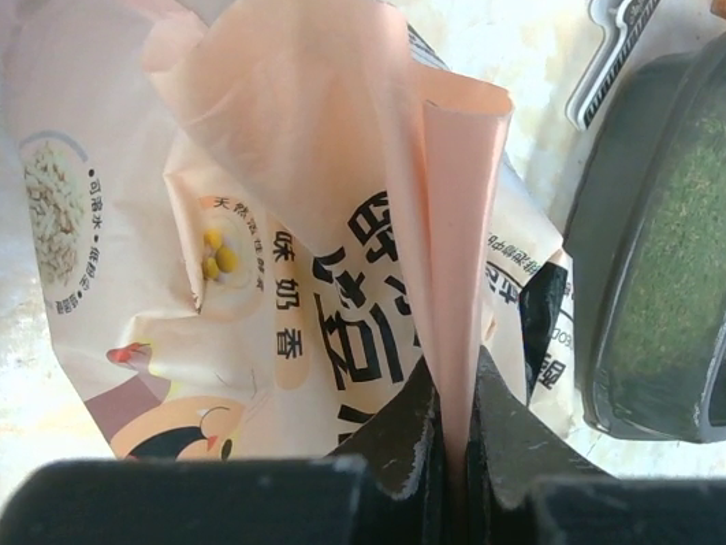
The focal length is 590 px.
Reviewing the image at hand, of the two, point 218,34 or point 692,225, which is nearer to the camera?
point 218,34

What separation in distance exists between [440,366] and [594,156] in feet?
0.98

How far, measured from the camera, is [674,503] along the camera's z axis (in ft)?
0.10

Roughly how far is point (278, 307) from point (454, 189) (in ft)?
0.29

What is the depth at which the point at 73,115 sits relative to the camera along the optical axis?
0.19 metres

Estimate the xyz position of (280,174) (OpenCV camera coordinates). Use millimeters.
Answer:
(-21, -26, 162)

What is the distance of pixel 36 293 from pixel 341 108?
150 millimetres

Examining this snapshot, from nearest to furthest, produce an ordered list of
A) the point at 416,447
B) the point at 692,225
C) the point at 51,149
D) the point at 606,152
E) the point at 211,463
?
the point at 211,463, the point at 416,447, the point at 51,149, the point at 692,225, the point at 606,152

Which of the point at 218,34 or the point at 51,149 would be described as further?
the point at 51,149

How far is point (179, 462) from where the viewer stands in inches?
1.44

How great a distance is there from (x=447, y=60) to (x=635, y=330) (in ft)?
0.58

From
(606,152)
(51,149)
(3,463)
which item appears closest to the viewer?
(51,149)

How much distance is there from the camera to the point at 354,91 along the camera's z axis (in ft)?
0.47

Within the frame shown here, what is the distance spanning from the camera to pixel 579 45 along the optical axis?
328 millimetres

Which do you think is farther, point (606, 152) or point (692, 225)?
point (606, 152)

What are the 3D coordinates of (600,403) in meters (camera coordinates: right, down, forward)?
(0.141, 0.078, 0.332)

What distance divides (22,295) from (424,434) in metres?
0.20

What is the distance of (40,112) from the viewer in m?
0.19

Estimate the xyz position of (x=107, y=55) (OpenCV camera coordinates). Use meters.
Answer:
(-0.075, -0.064, 0.190)

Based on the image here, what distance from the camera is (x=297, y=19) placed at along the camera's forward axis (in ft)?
0.49

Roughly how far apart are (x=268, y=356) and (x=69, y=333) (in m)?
0.07

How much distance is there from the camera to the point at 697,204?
0.29 m

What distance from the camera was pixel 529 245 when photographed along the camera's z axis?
0.18m
